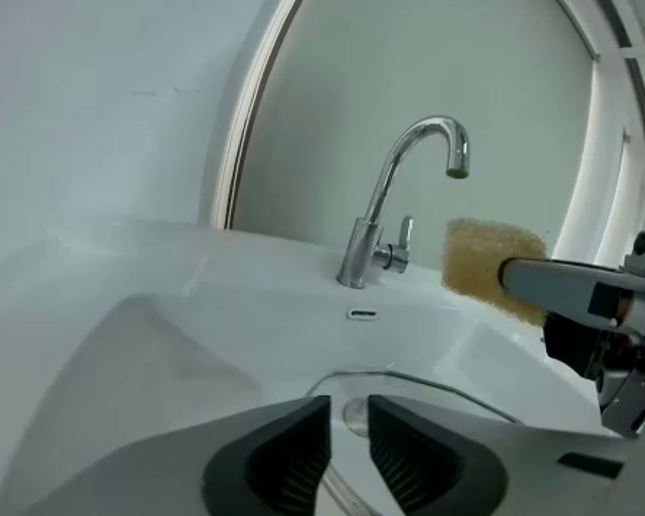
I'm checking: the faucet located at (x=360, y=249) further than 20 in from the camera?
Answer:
no
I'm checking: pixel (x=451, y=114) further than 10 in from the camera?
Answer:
yes
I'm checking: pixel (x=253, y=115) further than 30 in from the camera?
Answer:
no
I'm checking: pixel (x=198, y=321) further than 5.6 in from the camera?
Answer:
yes
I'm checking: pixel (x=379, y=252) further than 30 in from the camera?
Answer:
no
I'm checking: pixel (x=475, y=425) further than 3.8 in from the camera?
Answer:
no
